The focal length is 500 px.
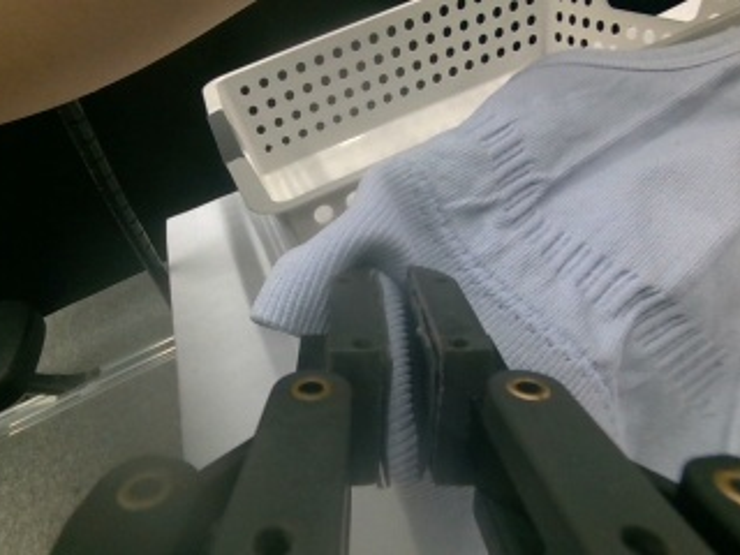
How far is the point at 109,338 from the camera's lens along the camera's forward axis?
1.444 m

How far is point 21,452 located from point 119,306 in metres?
0.501

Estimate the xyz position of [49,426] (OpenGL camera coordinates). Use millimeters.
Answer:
(-825, -384, -1244)

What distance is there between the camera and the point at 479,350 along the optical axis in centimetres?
7.7

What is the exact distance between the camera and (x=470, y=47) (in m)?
0.407

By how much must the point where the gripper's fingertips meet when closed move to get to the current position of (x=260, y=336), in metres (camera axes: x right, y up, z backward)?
(-0.064, -0.026, -0.161)

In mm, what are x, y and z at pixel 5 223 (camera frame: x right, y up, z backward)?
(-916, 137, -1207)

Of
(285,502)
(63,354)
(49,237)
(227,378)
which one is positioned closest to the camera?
(285,502)

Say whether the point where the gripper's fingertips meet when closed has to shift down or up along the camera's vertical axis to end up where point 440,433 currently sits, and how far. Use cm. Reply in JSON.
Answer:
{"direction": "down", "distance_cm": 1.8}

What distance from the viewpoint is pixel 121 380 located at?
130.0 cm

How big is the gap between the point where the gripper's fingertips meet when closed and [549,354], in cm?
5.1

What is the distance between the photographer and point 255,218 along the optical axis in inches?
14.52

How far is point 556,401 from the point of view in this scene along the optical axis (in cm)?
6.8

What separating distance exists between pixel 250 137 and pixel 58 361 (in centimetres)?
137.6

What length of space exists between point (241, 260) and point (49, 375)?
1287 mm

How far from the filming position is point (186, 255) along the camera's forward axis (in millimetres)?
354

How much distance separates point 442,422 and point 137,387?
1363mm

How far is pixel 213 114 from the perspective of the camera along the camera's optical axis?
307 millimetres

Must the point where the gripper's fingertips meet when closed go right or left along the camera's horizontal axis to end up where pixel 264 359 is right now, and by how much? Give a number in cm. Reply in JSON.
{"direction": "left", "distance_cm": 5.8}

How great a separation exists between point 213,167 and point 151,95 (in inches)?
8.26

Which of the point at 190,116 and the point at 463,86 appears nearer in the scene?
the point at 463,86

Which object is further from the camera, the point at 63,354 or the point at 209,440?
the point at 63,354

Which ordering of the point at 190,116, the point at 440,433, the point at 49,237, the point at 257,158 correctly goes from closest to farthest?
1. the point at 440,433
2. the point at 257,158
3. the point at 190,116
4. the point at 49,237

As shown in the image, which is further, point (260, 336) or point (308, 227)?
point (260, 336)

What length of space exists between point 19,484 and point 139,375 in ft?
1.155

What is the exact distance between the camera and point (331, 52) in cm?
36.8

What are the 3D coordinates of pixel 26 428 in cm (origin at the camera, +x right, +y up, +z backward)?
(-89.5, -39.5, -125.5)
